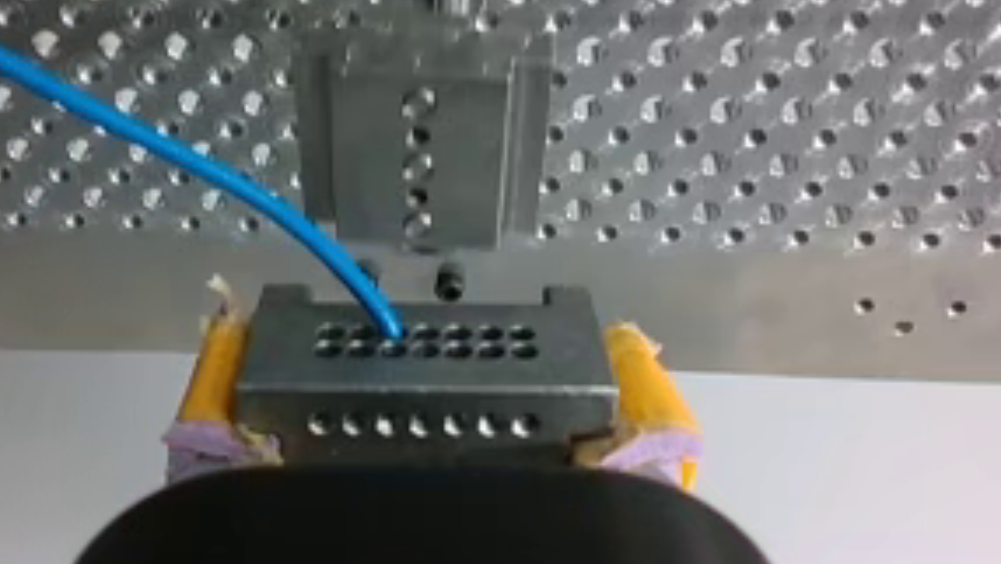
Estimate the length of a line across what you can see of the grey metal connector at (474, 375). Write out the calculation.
True size: about 4.4 cm
Opposite edges: (240, 372), (614, 377)
Size in the image = sqrt((614 - 240)^2 + (377 - 372)^2) = 374 px
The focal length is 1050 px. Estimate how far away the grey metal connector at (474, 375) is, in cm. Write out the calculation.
Distance = focal length * true size / size in the image = 1050 * 4.4 / 374 = 12.4 cm
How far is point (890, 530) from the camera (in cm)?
83.9
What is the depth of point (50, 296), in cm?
38.5
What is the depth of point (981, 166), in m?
0.32
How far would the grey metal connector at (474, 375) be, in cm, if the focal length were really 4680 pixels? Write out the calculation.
Distance = focal length * true size / size in the image = 4680 * 4.4 / 374 = 55.1 cm
